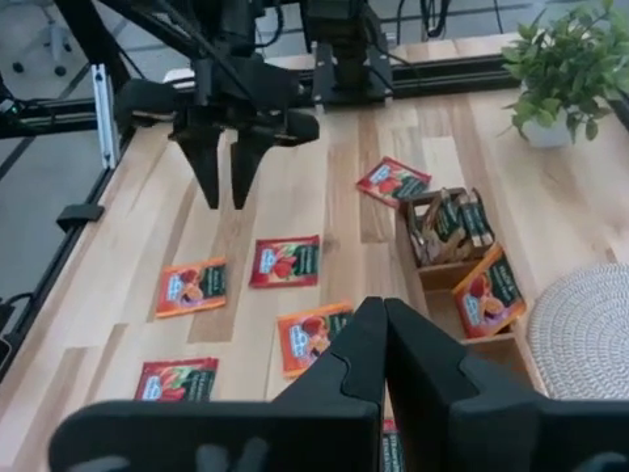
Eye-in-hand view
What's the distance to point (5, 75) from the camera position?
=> roughly 301.5 cm
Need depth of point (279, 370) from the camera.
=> roughly 39.6 cm
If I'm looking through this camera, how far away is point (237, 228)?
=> roughly 52.8 cm
